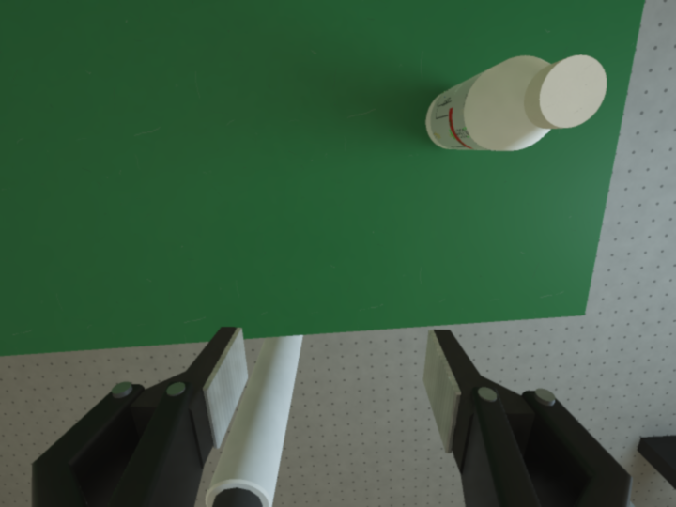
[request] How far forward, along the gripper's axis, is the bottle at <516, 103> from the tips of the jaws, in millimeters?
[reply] 83 millimeters or so.
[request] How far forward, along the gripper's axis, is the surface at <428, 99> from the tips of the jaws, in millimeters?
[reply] 219 millimeters or so.
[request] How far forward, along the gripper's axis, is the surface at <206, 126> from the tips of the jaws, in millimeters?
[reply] 213 millimeters or so.
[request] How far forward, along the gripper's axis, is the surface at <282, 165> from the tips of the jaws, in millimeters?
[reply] 214 millimeters or so.
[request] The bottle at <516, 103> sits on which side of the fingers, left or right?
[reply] For the bottle at <516, 103>, it's right.
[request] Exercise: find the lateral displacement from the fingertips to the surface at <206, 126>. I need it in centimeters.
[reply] Just about 12.7 centimeters left.
